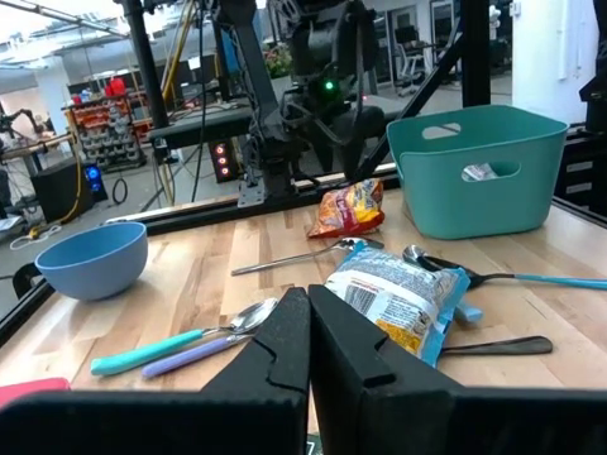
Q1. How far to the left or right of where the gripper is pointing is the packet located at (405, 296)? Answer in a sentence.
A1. For the fingers to line up with the packet located at (405, 296), the hand should shift 10.0cm to the right.

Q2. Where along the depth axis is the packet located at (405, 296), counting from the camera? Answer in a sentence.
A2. The packet located at (405, 296) is at a depth of 32.6cm.

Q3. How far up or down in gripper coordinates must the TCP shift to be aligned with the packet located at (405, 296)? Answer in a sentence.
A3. For the arm to point straight at the packet located at (405, 296), its up/down shift in the gripper frame is 10.5cm down.

